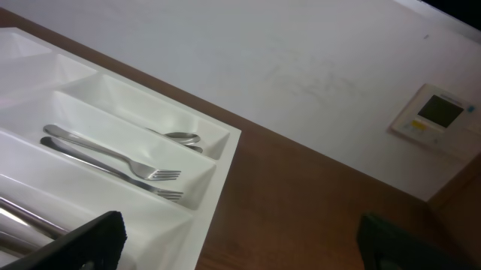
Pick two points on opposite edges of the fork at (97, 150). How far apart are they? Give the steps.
True size ~ 17.9 cm
Edges: (44, 131), (174, 179)
Size in the image = sqrt((174 - 44)**2 + (179 - 131)**2) = 139 px
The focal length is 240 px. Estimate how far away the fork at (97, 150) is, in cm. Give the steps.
Depth = focal length * true size / size in the image = 240 * 17.9 / 139 = 30.9 cm
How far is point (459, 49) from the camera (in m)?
0.501
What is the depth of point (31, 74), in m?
0.374
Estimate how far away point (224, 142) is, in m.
0.394
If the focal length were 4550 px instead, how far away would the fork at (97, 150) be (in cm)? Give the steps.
Depth = focal length * true size / size in the image = 4550 * 17.9 / 139 = 585.9 cm
